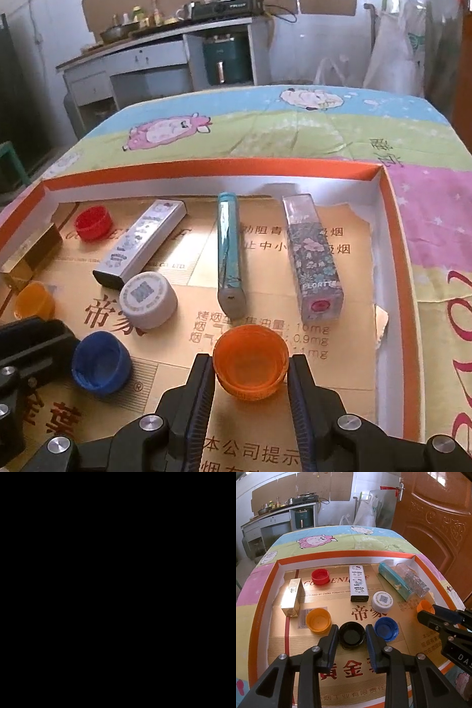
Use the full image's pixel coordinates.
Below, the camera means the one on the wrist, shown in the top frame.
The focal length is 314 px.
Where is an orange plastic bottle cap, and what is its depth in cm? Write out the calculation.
Location: (252, 360)
Opposite edges: (244, 325), (260, 399)
Span in the image = sqrt((260 - 244)^2 + (399 - 325)^2) = 76 px
Real span: about 3.1 cm
Distance from the camera = focal length * real span / span in the image = 314 * 3.1 / 76 = 12.8 cm
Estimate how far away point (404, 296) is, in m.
0.126
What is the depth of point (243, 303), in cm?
14.8
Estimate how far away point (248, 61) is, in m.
1.318
